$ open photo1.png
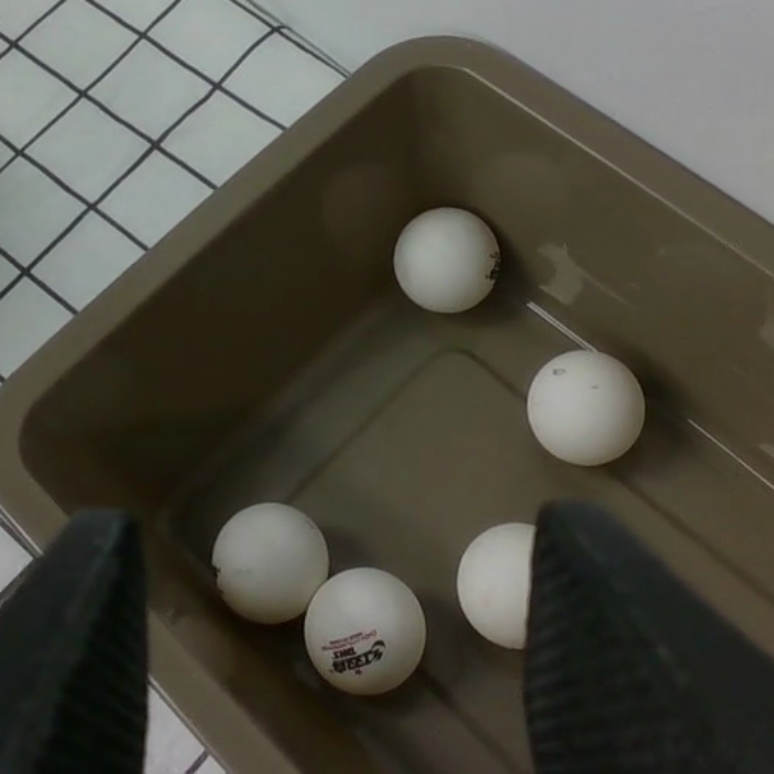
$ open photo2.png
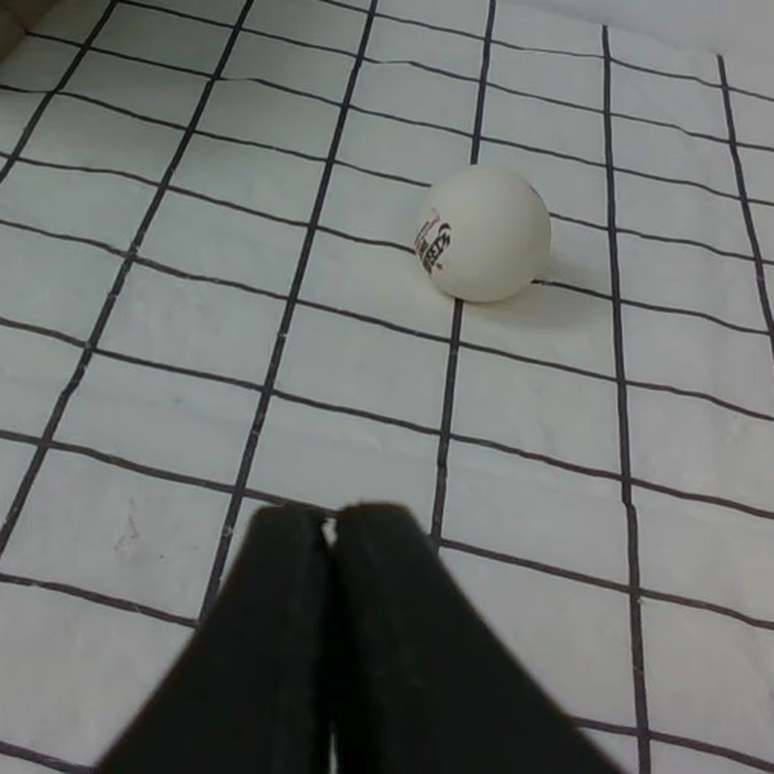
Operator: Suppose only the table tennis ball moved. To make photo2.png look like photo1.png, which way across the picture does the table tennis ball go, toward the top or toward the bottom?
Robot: toward the bottom
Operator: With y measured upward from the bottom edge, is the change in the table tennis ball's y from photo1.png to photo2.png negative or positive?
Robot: positive
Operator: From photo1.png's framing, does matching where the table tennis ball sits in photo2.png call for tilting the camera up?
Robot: no
